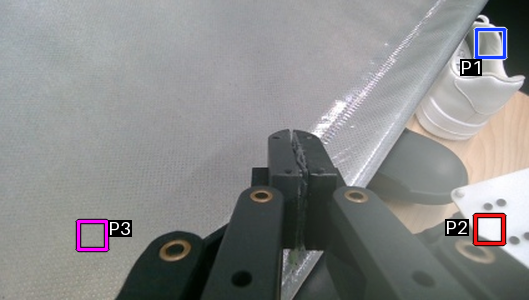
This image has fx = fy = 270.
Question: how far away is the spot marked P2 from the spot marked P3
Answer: about 0.208 meters

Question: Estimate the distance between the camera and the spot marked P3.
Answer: about 0.120 meters

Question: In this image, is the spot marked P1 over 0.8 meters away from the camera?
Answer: no

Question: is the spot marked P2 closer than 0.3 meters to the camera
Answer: yes

